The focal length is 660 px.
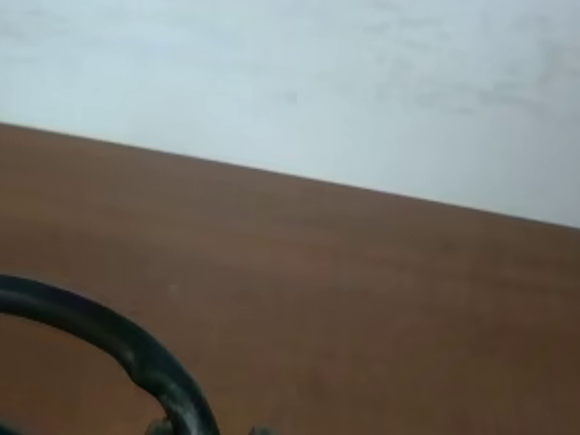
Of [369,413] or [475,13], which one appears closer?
[369,413]

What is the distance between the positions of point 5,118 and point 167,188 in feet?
0.746

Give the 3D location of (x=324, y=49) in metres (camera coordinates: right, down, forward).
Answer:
(0.031, -0.159, 0.634)

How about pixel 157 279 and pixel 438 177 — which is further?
pixel 438 177

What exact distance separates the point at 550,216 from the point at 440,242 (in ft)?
0.413

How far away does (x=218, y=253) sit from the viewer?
2.076 feet

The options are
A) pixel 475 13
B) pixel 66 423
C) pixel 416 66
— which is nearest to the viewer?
pixel 66 423

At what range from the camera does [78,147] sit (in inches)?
28.90

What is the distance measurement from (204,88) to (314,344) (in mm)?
291

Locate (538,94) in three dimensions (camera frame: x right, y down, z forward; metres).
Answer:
(0.225, -0.112, 0.628)

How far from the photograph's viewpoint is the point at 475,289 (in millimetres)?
632

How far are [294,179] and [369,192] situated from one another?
0.082 meters

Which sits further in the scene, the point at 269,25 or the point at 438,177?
the point at 438,177

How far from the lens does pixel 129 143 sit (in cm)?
74.3

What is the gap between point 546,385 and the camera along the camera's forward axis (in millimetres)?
557

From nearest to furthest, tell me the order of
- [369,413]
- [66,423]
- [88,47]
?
1. [66,423]
2. [369,413]
3. [88,47]

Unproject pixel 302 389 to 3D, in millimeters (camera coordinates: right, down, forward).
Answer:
(8, 137, 526)

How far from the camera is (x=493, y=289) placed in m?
0.635

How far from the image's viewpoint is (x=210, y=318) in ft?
1.870

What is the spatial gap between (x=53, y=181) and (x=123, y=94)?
0.394 ft

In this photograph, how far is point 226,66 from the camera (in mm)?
661

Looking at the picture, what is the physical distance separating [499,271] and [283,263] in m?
0.208

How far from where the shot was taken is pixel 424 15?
59.8cm
